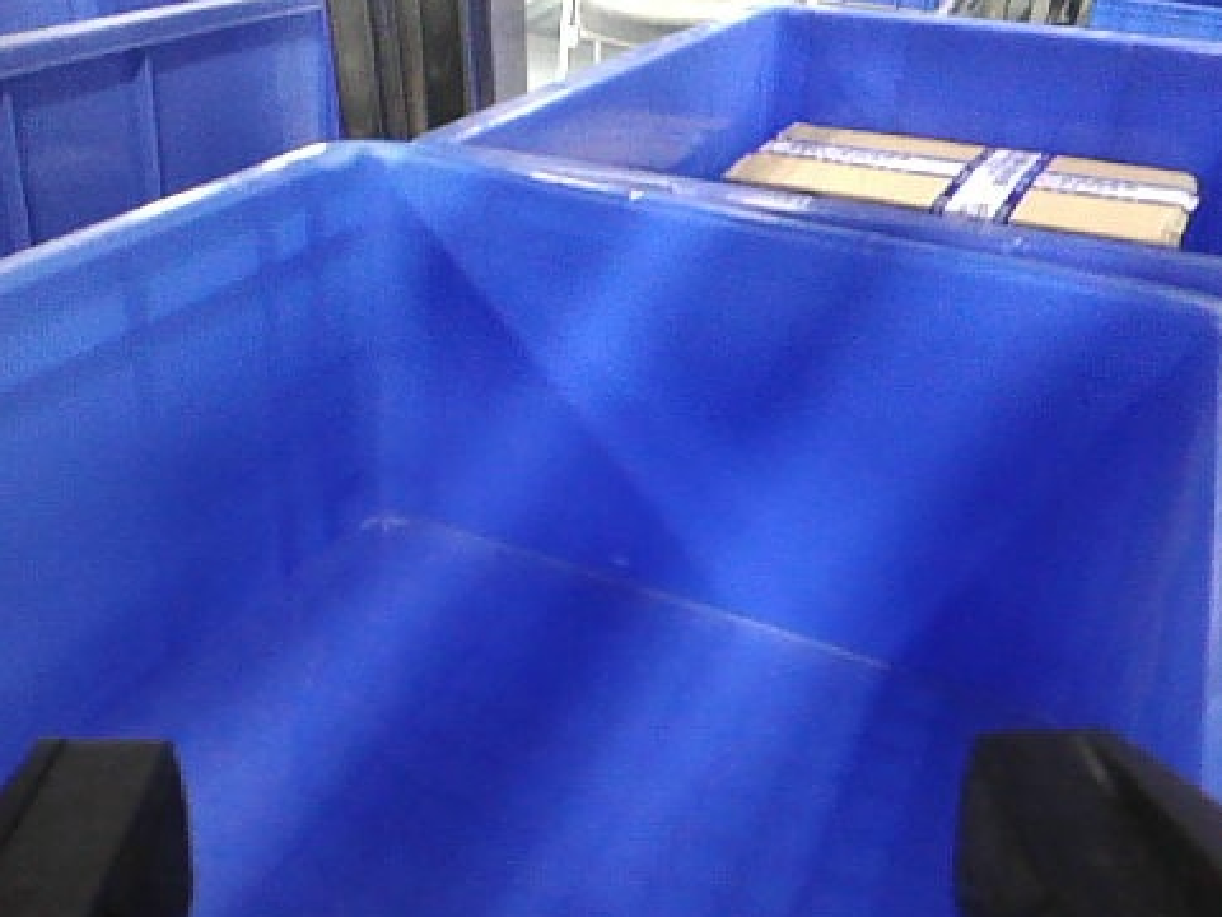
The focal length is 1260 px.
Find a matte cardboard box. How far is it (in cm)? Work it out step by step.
Location: (920, 174)
Opposite edges: (757, 153), (1191, 210)
Span in the image = √((1191 − 757)² + (210 − 153)²) = 438 px
True span ≈ 25.3 cm
Depth = focal length × true span ÷ span in the image = 1260 × 25.3 ÷ 438 = 72.8 cm
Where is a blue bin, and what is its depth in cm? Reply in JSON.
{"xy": [571, 564], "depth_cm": 50.9}
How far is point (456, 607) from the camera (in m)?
0.479
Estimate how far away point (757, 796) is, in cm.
40.1
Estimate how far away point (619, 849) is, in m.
0.380
